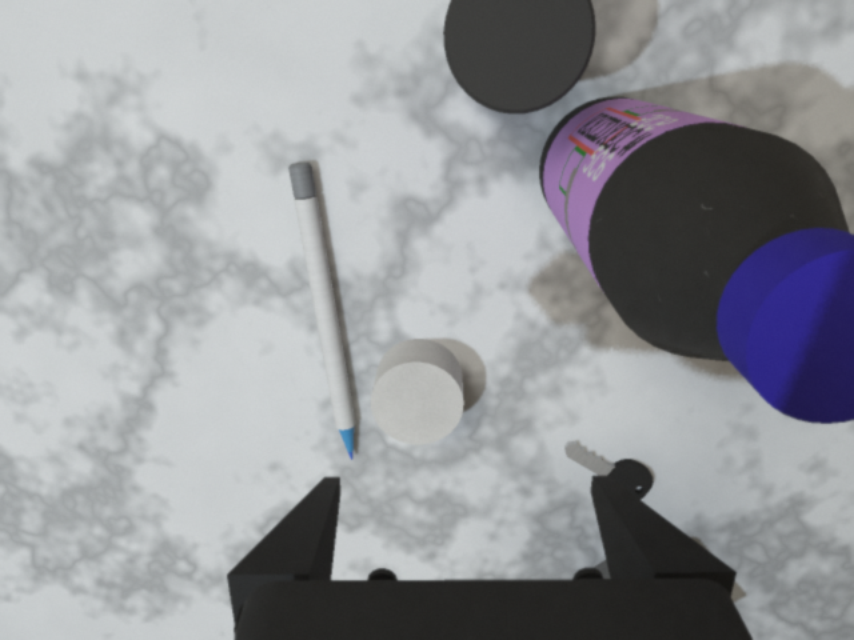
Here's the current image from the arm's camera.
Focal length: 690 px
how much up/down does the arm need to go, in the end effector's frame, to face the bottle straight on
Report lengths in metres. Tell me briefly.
Target offset 0.063 metres up.

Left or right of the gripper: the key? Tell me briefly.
I'm going with right.

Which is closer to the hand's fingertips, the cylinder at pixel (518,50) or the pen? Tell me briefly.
It's the cylinder that's closer.

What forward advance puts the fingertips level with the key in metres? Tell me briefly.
0.125 metres in the pointing direction.

